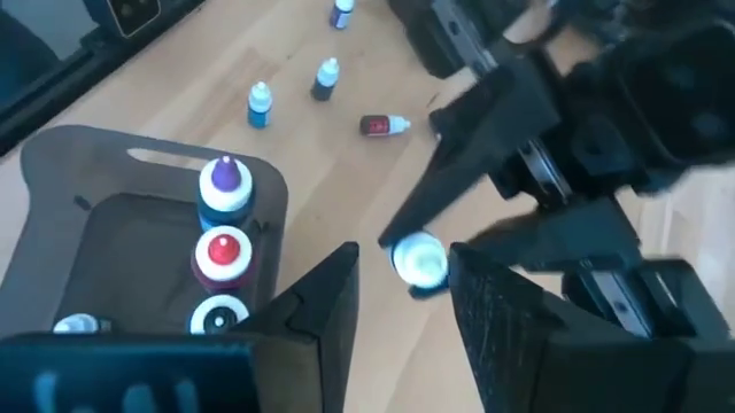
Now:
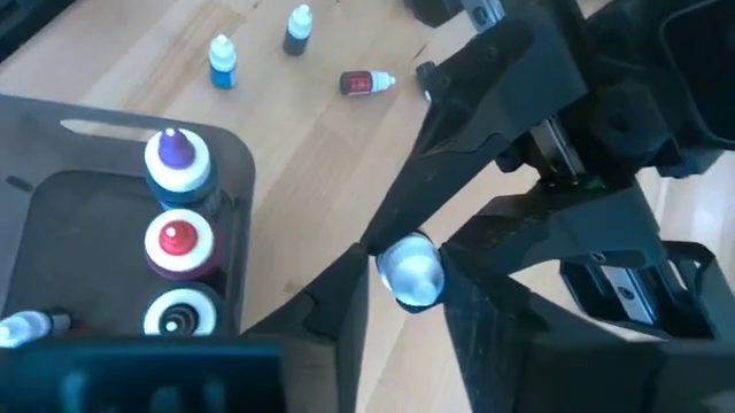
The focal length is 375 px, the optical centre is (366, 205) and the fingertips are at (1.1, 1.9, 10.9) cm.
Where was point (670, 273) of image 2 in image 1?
[658, 286]
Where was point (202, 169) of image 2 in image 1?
[245, 192]
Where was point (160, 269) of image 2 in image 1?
[204, 277]
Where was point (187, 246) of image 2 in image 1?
[231, 257]
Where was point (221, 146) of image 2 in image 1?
[258, 174]
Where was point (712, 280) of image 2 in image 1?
[690, 286]
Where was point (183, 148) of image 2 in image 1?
[234, 173]
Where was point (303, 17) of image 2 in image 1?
[331, 68]
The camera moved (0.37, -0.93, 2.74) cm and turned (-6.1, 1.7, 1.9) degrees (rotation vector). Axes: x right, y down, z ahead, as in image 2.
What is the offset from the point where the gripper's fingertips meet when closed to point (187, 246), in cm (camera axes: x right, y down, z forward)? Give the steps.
Match in image 1: (231, 257)
Lens distortion: small
Corrected for the turn = (231, 257) rotated by (6.1, -1.7, -1.9) degrees = (221, 222)
Shift in x = 221 - 187 = 34 px
Pixels from centre = 221 - 366 = -145 px
Depth = (focal length * move right - pixels from centre * move ahead) / shift = (375 * 0.37 - (-145) * 2.74) / 34 = (138.75 - (-397.3)) / 34 = 536.05 / 34 = 15.8 cm
Right of the camera = (x - centre x) * depth / focal length = (187 - 366) * 15.8 / 375 = -7.5 cm
Down from the camera = (y - centre y) * depth / focal length = (246 - 205) * 15.8 / 375 = 1.7 cm
Offset = (right, down, depth) - fingertips = (-7.5, 1.7, 15.8) - (1.1, 1.9, 10.9) = (-8.6, -0.2, 4.9) cm
Between the fingers? no
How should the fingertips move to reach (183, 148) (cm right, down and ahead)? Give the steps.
Match in image 1: (234, 173)
Lens distortion: small
Corrected for the turn = (234, 173) rotated by (6.1, -1.7, -1.9) degrees = (218, 136)
Shift in x = 218 - 183 = 35 px
Pixels from centre = 218 - 366 = -148 px
Depth = (focal length * move right - pixels from centre * move ahead) / shift = (375 * 0.37 - (-148) * 2.74) / 35 = (138.75 - (-405.52)) / 35 = 544.27 / 35 = 15.6 cm
Right of the camera = (x - centre x) * depth / focal length = (183 - 366) * 15.6 / 375 = -7.6 cm
Down from the camera = (y - centre y) * depth / focal length = (148 - 205) * 15.6 / 375 = -2.4 cm
Offset = (right, down, depth) - fingertips = (-7.6, -2.4, 15.6) - (1.1, 1.9, 10.9) = (-8.7, -4.3, 4.7) cm
Between the fingers? no
